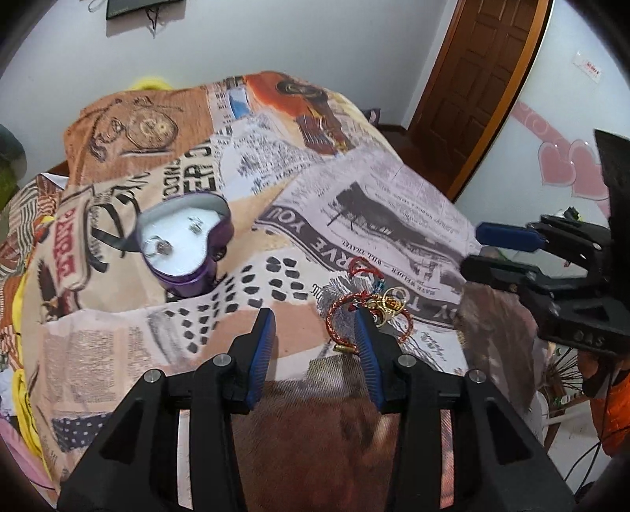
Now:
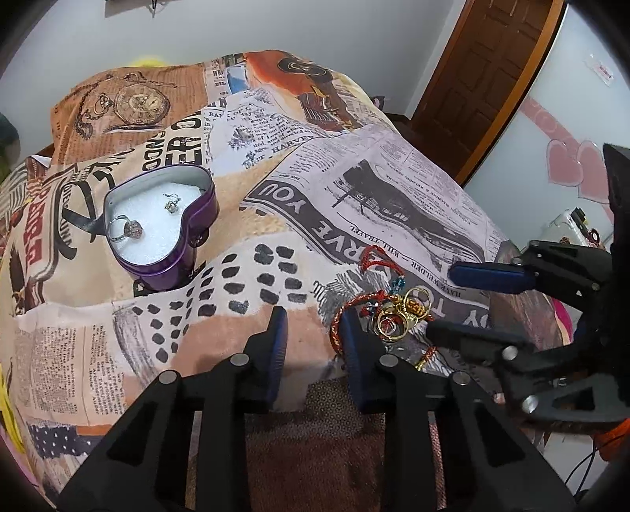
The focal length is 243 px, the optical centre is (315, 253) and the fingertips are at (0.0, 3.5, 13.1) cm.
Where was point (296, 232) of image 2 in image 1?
[298, 247]
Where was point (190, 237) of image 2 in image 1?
[212, 253]
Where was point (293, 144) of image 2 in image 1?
[293, 172]
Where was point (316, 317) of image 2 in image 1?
[315, 310]
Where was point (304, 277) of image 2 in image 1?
[305, 281]
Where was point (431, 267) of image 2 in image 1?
[409, 271]
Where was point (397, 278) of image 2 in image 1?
[379, 281]
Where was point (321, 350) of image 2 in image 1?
[319, 336]
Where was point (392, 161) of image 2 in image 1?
[381, 180]
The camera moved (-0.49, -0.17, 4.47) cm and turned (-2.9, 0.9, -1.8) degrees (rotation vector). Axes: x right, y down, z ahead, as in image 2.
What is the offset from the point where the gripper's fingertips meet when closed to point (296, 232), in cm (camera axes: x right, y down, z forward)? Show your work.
In image 1: (298, 247)
Lens distortion: small
Without the rotation = (298, 247) rotated by (2.9, -0.9, 1.8) degrees = (295, 234)
Shift in y = 234 - 232 = 2 px, too small to triangulate
Estimated depth ≈ 15.8 cm
Right of the camera = (x - centre x) * depth / focal length = (296 - 315) * 15.8 / 243 = -1.2 cm
Down from the camera = (y - centre y) * depth / focal length = (232 - 253) * 15.8 / 243 = -1.4 cm
From the fingertips = (right, down, depth) - fingertips = (-1.2, -1.4, 15.8) - (0.0, 3.5, 13.1) = (-1.2, -4.9, 2.7) cm
Would the fingertips close on that exact spot? no
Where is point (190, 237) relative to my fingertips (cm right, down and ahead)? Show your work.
In image 1: (212, 253)
Lens distortion: too large to triangulate
Estimated depth ≈ 16.2 cm
Right of the camera ≈ -9.2 cm
Down from the camera ≈ -1.2 cm
From the fingertips = (right, down, depth) - fingertips = (-9.2, -1.2, 16.2) - (0.0, 3.5, 13.1) = (-9.2, -4.7, 3.1) cm
Would the fingertips close on that exact spot? no
